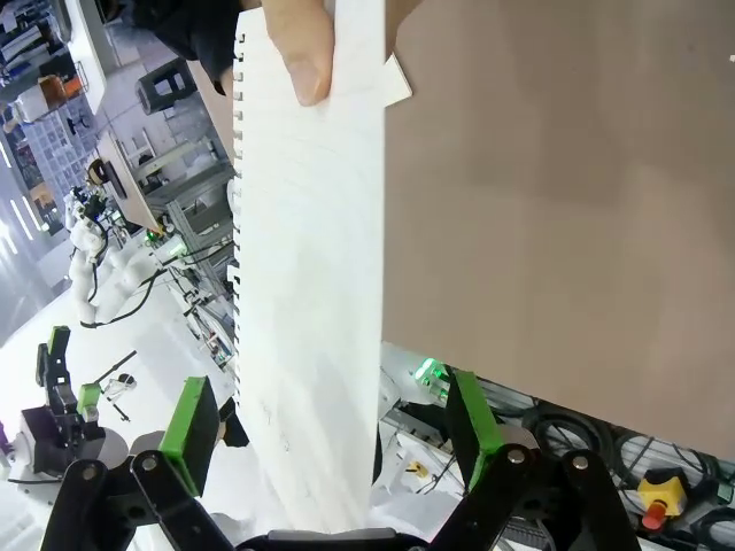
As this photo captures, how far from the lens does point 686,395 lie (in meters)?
0.307

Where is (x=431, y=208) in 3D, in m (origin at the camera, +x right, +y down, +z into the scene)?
(0.067, -0.082, 0.435)

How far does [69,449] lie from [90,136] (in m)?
6.481

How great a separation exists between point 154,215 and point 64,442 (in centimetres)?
180.0

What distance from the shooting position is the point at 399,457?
1248 millimetres

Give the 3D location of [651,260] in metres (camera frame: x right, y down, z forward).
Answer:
(0.223, -0.020, 0.276)

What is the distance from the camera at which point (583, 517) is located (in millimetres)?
74

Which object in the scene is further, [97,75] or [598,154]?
[97,75]

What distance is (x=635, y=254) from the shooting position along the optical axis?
0.937 ft

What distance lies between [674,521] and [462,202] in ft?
2.280

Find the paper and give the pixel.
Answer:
(311, 288)

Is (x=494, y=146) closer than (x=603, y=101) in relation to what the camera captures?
No

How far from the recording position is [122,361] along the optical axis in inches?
86.84

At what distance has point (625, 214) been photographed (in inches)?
10.81

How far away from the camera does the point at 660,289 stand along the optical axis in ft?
0.926

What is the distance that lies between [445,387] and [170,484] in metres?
0.821

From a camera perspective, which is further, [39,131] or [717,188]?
[39,131]

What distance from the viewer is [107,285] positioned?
201.4 centimetres
